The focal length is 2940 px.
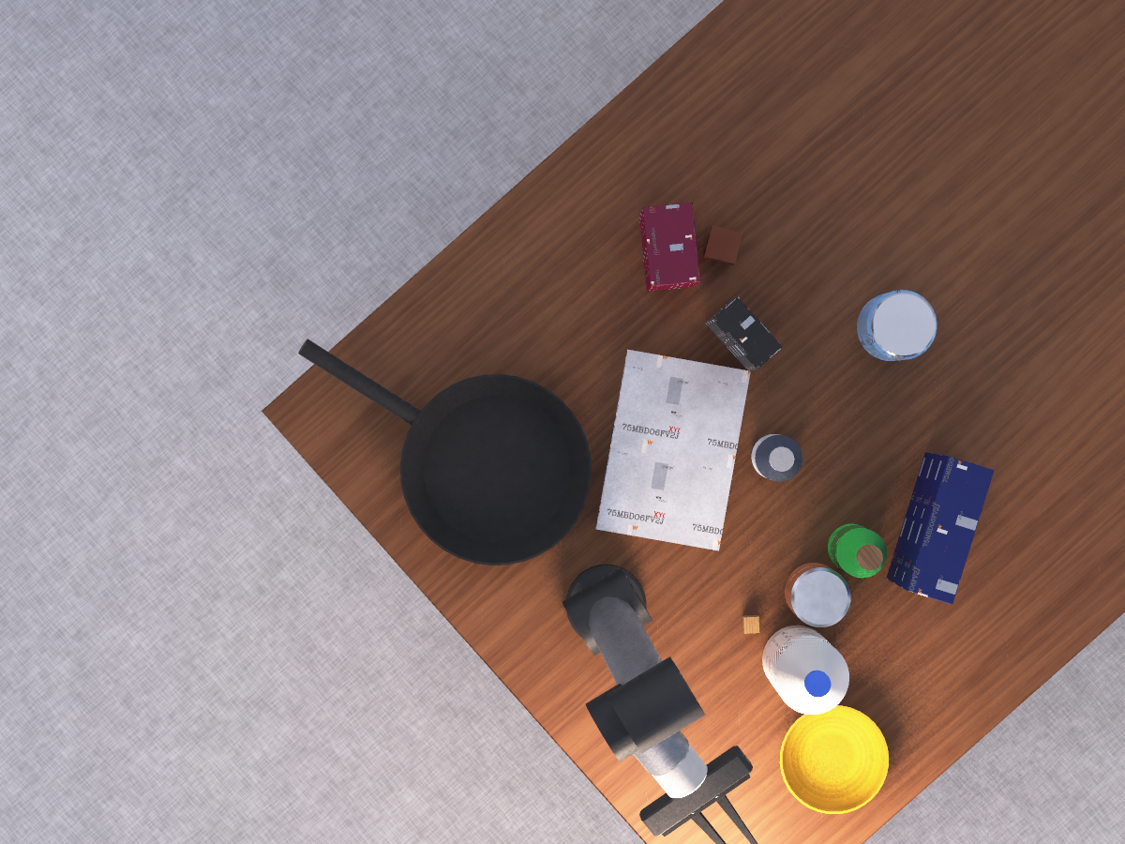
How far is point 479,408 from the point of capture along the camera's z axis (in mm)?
3721

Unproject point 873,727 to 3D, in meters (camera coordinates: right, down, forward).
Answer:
(0.390, 0.383, 3.695)

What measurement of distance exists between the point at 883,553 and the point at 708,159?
1.815 feet

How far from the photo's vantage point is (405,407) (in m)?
3.678

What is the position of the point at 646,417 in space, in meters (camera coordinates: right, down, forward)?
(0.106, -0.005, 3.703)

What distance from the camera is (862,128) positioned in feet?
12.208

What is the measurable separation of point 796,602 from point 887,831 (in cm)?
88.9

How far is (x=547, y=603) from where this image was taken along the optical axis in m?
3.728

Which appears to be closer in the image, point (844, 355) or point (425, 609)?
point (844, 355)

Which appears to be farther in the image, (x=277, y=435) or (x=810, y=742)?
(x=277, y=435)

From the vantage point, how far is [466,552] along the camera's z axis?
369.2cm

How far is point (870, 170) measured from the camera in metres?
3.722

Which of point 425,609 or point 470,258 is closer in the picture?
point 470,258

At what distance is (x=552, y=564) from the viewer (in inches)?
146.74

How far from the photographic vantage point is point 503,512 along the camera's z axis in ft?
12.213

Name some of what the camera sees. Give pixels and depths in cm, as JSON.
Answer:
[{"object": "box", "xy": [669, 247], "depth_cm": 354.6}, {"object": "book", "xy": [673, 450], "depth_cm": 370.4}]

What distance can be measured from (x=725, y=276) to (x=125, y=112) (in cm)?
111.6
